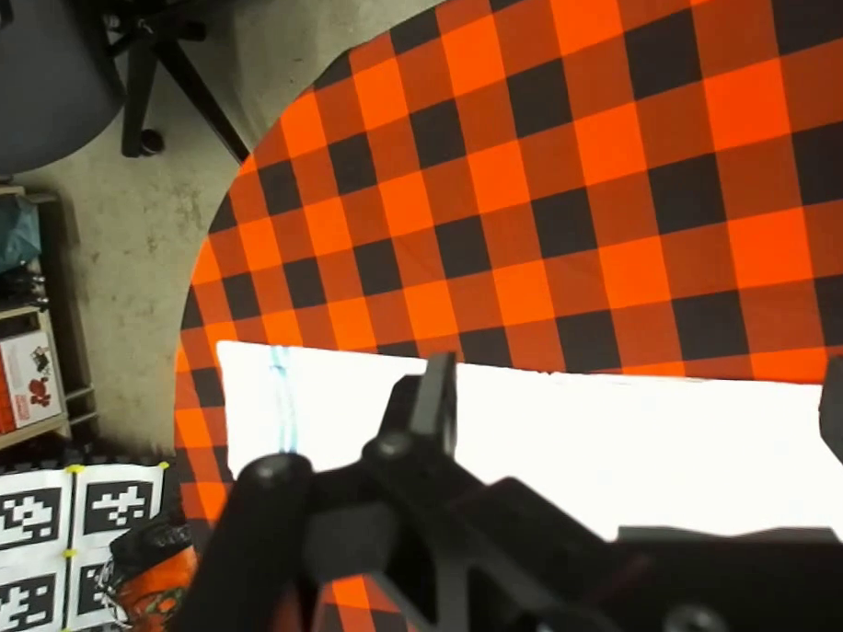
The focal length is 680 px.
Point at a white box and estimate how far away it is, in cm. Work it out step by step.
Pixel: (28, 363)
Opposite edges: (22, 335), (40, 419)
Apparent size = √((40 − 22)² + (419 − 335)²) = 86 px
Physical size ≈ 25.3 cm
Depth = focal length × physical size ÷ apparent size = 680 × 25.3 ÷ 86 = 200.0 cm
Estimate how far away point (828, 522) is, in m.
0.40
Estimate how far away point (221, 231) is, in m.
0.61
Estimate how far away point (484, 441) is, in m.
0.51
